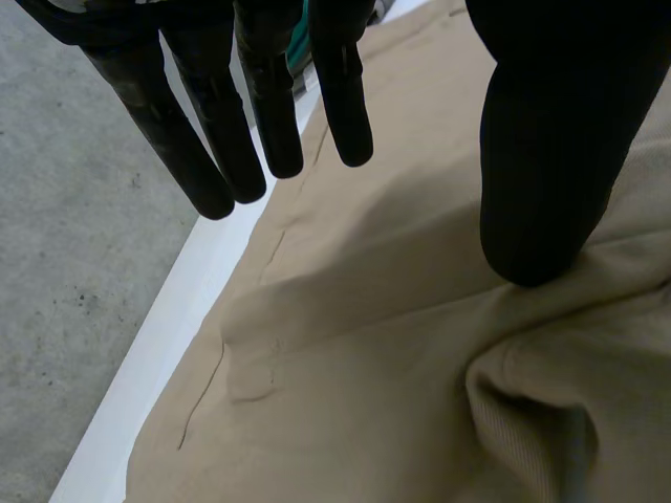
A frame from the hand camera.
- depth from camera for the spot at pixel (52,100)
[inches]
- 22.9in.
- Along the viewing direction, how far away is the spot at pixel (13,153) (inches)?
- 20.2in.
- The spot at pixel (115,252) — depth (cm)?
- 55.6cm.
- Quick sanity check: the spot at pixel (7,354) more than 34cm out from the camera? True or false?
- True.
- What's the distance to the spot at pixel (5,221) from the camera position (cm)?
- 47.6cm.
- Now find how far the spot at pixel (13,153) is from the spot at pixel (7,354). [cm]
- 25.6cm.
